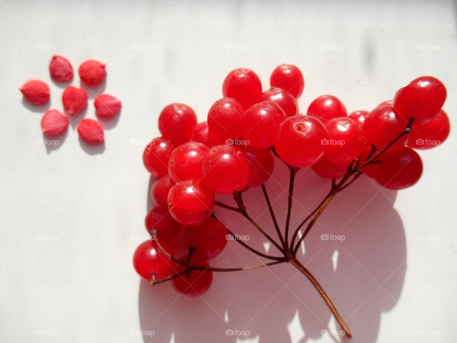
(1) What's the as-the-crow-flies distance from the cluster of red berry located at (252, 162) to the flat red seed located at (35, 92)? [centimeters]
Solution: 5.7 cm
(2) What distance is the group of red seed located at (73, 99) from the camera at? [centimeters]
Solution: 10.8 cm
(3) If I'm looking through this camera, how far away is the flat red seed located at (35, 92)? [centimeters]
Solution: 10.9 cm
